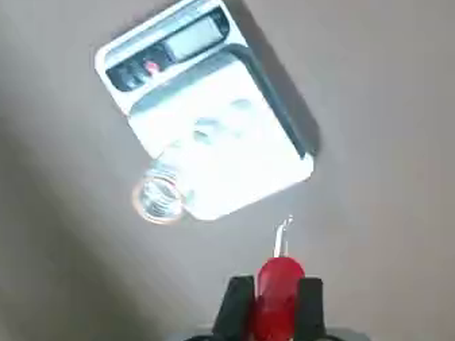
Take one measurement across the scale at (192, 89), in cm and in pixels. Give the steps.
Actual size: about 20.5 cm
Opposite edges: (148, 20), (240, 208)
Size in the image = sqrt((240 - 148)^2 + (208 - 20)^2) = 209 px
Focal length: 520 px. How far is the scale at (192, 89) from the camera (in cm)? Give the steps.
Distance from the camera = focal length * actual size / size in the image = 520 * 20.5 / 209 = 51.0 cm
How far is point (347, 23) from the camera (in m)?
0.482
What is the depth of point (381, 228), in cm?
54.8
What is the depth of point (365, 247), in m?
0.559
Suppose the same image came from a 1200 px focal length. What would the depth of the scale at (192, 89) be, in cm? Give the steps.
Distance from the camera = focal length * actual size / size in the image = 1200 * 20.5 / 209 = 117.7 cm
